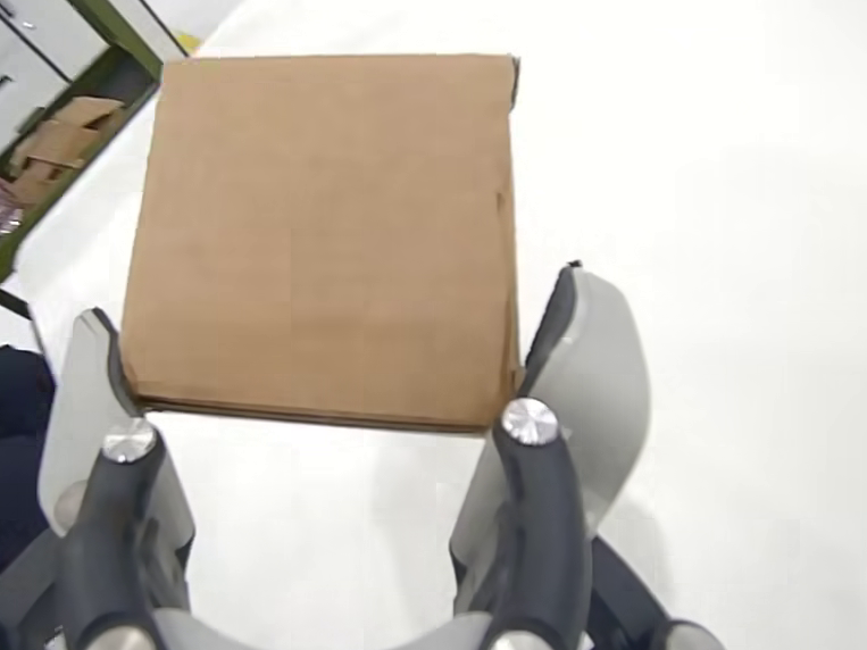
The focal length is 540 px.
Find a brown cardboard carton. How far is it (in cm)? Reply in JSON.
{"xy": [324, 219], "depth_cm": 11.3}
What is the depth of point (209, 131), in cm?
12.0
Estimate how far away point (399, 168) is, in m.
0.115
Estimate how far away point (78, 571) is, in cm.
6.8
